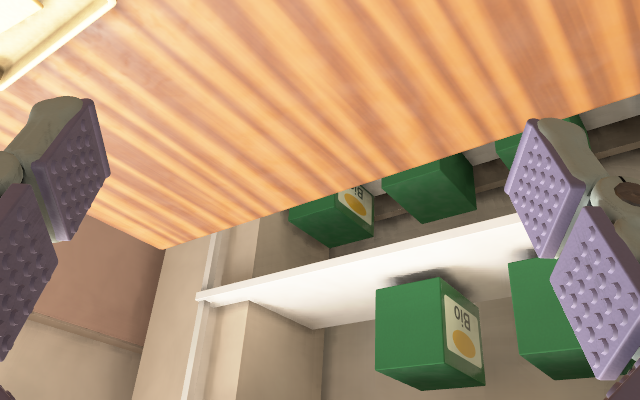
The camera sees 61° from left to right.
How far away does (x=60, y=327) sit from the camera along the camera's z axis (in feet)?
7.028

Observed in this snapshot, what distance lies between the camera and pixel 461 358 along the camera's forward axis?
1.476 meters

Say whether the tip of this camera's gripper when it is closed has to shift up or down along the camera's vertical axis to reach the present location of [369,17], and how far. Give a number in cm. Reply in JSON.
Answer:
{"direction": "up", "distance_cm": 19.0}

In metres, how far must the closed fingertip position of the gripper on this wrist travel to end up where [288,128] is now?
0.651

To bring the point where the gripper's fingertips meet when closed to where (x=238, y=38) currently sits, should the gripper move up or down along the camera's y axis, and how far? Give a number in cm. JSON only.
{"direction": "up", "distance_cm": 17.8}

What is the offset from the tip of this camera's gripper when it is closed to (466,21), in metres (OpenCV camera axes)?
(0.165, -0.184, 0.459)

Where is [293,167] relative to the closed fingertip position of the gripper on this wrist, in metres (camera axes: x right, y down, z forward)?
(-0.041, -0.038, 0.729)

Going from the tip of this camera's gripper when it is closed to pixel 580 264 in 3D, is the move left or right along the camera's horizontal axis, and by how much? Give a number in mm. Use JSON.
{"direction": "right", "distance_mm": 54}

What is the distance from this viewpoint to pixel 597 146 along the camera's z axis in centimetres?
183.5

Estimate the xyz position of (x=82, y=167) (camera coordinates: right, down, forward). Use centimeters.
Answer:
(-5.6, -0.8, 12.6)

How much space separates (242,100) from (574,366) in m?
1.094

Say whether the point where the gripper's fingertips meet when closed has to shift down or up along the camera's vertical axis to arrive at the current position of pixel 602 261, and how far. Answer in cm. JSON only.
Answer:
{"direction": "down", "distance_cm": 2.6}

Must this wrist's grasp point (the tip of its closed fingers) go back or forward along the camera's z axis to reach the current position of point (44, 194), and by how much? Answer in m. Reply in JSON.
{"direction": "back", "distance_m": 0.026}

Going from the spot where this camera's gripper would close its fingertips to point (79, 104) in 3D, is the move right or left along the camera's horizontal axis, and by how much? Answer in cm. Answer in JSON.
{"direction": "left", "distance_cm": 5.4}

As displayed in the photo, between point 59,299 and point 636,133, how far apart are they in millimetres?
2174

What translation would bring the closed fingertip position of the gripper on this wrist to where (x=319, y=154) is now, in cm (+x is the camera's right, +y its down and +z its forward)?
(0.1, -5.6, 69.4)

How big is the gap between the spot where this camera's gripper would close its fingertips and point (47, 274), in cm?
6.8

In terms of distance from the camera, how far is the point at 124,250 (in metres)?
2.404

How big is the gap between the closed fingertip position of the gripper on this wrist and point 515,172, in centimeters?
5.4

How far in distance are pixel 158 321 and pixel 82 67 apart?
1.616 meters
